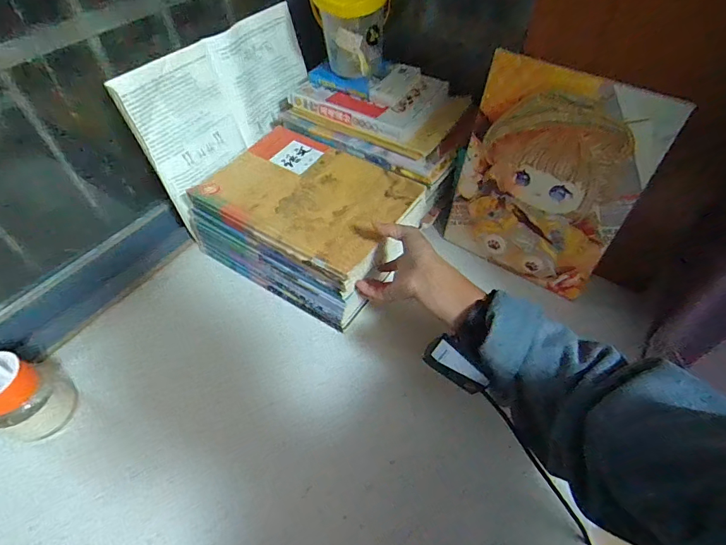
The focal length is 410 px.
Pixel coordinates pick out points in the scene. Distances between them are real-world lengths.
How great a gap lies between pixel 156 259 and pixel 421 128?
0.49 m

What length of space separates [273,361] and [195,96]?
0.43 m

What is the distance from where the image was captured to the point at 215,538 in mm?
462

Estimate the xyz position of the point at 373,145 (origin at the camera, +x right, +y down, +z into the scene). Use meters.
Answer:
(0.019, -0.207, 0.677)

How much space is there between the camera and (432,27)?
85.0cm

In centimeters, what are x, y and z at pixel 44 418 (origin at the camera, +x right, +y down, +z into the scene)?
(-39.7, 18.3, 53.7)

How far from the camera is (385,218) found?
0.59m

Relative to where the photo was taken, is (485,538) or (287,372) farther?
(287,372)

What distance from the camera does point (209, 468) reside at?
510 millimetres

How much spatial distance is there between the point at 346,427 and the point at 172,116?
20.42 inches

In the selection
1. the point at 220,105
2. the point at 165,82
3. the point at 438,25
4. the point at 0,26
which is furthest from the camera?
the point at 438,25

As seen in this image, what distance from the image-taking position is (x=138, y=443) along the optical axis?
528 millimetres

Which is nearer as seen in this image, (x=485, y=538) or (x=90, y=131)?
(x=485, y=538)

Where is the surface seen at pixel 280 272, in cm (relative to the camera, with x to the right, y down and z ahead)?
(-11.9, 0.0, 61.3)

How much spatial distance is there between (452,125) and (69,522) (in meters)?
0.75

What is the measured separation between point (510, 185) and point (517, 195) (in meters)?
0.02

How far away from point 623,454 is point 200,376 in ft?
1.64

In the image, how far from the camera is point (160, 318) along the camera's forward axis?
62.3cm

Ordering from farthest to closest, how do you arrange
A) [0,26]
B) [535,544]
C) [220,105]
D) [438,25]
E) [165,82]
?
1. [438,25]
2. [220,105]
3. [165,82]
4. [0,26]
5. [535,544]

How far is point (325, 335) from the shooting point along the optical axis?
0.61 meters

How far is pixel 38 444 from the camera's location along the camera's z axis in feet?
1.72

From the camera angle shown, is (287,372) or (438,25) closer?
(287,372)

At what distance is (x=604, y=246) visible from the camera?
0.56m
